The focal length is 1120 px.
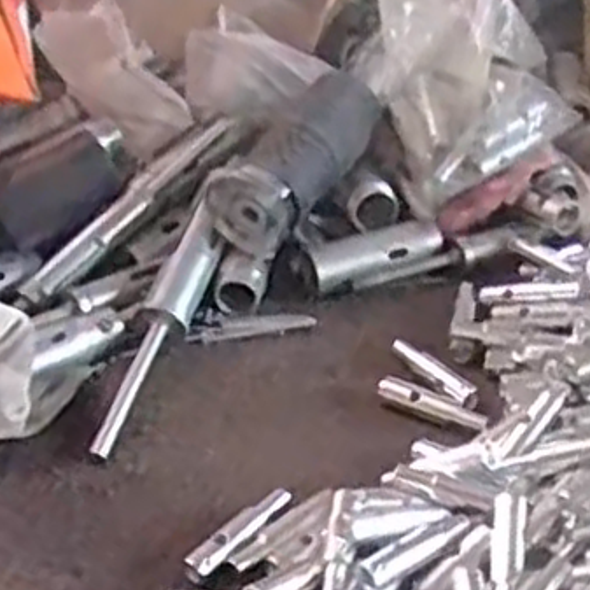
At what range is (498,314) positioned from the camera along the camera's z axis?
1.699ft

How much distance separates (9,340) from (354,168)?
0.203 metres

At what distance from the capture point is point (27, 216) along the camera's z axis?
56.2 centimetres

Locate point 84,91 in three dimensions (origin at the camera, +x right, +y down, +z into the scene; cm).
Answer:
(-11.4, -11.0, 64.3)

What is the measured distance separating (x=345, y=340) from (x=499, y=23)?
212 millimetres

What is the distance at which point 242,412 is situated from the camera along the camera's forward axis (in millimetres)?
488

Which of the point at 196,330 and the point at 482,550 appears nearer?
the point at 482,550

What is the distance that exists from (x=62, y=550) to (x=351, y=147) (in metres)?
0.260

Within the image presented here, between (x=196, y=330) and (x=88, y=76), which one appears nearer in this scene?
(x=196, y=330)

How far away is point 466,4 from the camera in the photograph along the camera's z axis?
62.9 centimetres

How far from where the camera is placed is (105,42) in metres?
0.636

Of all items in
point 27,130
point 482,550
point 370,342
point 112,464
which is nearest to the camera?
point 482,550

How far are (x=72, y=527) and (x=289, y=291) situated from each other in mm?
180

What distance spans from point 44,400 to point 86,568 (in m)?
0.087

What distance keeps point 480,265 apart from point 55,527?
247 mm

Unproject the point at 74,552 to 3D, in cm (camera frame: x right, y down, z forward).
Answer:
(-8.3, 9.8, 42.7)

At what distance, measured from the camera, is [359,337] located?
20.90 inches

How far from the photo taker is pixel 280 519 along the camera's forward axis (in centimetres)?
42.7

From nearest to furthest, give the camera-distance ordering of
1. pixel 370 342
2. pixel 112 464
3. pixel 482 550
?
pixel 482 550, pixel 112 464, pixel 370 342

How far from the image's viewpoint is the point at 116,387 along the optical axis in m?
0.499

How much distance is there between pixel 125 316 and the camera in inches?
21.00

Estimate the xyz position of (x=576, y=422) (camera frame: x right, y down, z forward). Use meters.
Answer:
(0.119, 0.054, 0.461)

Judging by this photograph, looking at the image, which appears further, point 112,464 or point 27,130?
point 27,130
